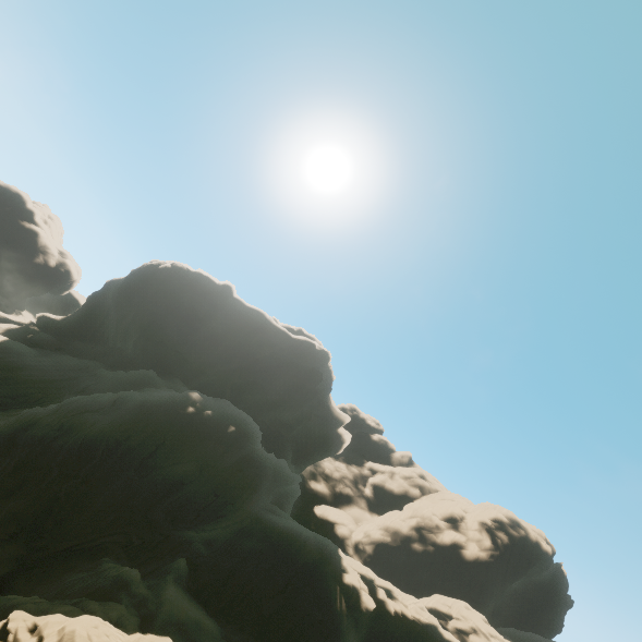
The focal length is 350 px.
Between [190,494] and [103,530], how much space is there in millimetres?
7011

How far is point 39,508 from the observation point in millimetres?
25104

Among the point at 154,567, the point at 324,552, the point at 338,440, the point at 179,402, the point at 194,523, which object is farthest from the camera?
the point at 338,440

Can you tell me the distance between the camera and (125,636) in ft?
54.3

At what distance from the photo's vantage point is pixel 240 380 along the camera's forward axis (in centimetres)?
5028

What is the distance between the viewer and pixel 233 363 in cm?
5142

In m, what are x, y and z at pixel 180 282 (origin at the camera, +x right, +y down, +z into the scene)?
(-22.04, -5.82, 54.67)

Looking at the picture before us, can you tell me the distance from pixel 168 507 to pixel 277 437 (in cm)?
2820

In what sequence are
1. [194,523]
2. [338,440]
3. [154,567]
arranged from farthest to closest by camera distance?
[338,440]
[194,523]
[154,567]

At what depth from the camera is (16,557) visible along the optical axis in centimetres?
2408

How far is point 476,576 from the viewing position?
73.3 metres

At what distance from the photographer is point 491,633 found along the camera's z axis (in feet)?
183

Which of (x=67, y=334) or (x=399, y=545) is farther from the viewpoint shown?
(x=399, y=545)

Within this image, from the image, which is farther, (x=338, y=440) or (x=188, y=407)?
(x=338, y=440)

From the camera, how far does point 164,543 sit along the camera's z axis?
29.6 m

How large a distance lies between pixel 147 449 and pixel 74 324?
1464 inches

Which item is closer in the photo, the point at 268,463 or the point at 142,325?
the point at 268,463

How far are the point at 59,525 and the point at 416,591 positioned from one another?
75.8 meters

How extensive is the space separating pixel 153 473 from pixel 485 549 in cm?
7811

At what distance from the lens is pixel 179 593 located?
2434cm

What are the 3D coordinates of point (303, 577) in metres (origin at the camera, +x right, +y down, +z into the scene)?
(-1.64, 23.70, 31.69)

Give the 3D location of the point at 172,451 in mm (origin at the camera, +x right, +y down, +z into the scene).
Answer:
(-12827, 11369, 29897)

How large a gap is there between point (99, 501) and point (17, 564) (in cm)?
567
